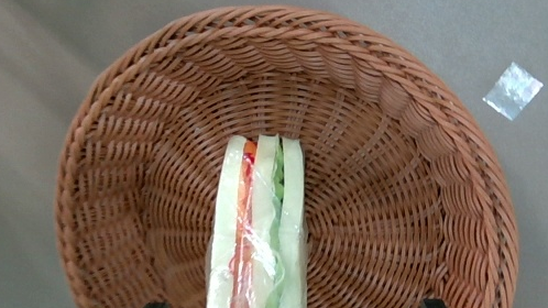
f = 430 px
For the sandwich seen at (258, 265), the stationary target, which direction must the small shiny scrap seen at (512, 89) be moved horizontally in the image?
left
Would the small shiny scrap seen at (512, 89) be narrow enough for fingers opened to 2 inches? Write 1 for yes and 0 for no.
1
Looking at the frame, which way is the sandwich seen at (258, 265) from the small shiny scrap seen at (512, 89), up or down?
down
